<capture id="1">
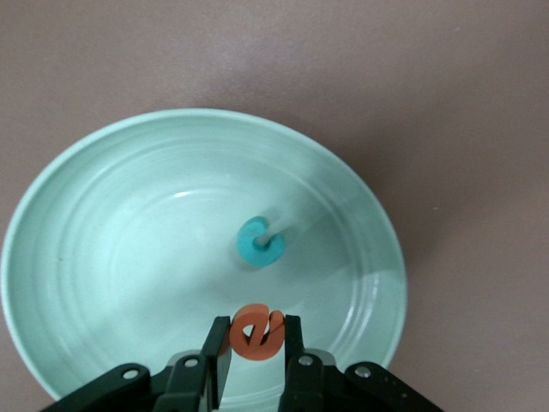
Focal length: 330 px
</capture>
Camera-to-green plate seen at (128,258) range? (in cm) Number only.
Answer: 17.5
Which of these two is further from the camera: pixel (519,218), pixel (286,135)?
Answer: pixel (519,218)
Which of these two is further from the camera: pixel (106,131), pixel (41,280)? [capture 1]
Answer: pixel (41,280)
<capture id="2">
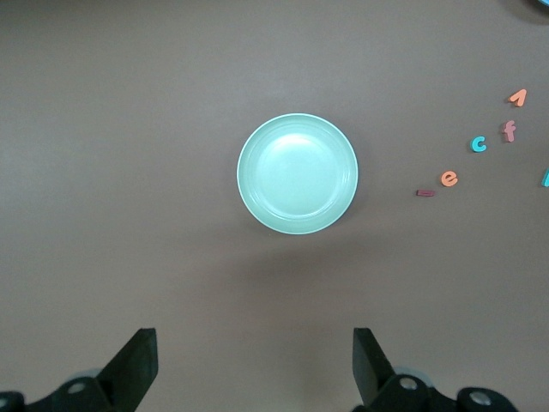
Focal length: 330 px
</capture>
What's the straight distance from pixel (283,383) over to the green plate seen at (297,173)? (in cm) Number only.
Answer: 40.6
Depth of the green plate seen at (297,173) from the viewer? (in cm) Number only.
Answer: 56.0
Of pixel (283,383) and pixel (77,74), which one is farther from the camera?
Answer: pixel (283,383)
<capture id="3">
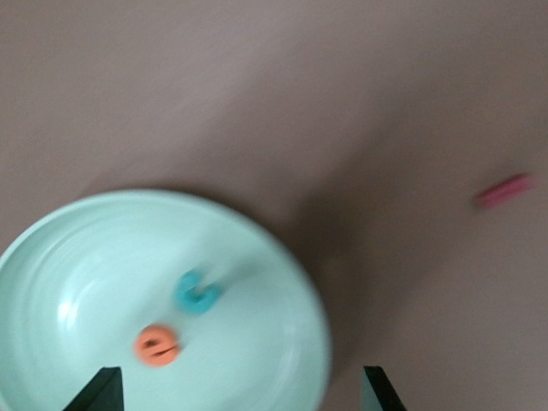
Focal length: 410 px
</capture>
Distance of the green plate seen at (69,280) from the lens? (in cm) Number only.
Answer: 23.0
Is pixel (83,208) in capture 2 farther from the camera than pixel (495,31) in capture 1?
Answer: Yep
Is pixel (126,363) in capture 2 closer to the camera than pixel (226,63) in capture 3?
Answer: Yep
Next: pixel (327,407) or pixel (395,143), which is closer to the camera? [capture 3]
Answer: pixel (395,143)
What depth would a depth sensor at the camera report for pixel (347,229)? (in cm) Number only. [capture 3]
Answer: 23.3
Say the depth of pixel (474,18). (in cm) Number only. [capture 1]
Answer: 15.5
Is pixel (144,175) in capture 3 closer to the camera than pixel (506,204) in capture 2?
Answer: Yep
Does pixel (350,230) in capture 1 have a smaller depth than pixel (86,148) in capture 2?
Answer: Yep
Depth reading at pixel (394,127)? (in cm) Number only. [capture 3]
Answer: 22.2
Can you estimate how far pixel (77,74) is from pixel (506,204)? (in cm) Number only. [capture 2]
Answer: 75.4
